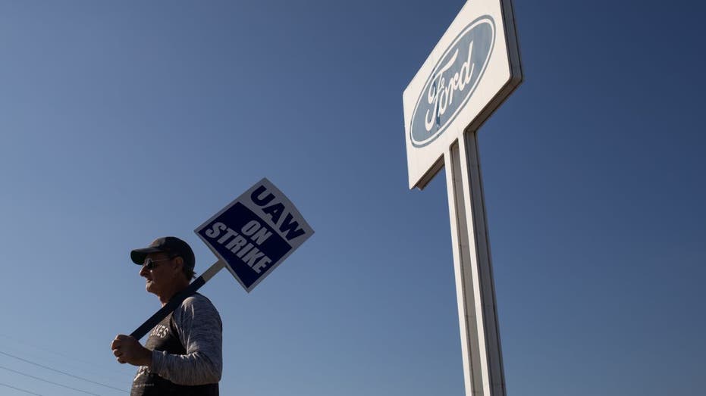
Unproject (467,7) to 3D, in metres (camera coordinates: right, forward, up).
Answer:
(1.88, 10.28, 3.12)

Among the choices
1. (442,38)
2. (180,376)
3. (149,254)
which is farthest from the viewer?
(442,38)

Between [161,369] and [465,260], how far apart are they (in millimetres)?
7394

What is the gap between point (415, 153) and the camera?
40.0 ft

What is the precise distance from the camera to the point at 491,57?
29.9ft

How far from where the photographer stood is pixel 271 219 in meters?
3.92

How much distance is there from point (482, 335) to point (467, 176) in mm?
2403

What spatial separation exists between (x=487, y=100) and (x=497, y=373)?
3844 millimetres

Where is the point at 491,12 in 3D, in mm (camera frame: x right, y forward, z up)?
(2063, 9328, 2762)

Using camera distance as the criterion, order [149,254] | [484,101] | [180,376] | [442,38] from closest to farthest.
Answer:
1. [180,376]
2. [149,254]
3. [484,101]
4. [442,38]

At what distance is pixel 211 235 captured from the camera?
3719 mm

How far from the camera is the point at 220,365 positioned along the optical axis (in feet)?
9.67

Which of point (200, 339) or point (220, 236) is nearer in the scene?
point (200, 339)

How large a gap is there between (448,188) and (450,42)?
2638 millimetres

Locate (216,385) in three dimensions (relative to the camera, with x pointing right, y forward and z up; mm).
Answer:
(-688, 3164, -945)

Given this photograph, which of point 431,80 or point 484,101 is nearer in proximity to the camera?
point 484,101

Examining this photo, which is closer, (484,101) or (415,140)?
(484,101)

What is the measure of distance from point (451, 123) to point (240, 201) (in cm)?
700

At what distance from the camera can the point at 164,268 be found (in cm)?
368

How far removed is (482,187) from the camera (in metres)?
9.57

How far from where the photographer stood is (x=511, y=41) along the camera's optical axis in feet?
28.9

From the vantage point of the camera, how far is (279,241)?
3.89 meters

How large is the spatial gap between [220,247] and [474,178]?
6.51 m
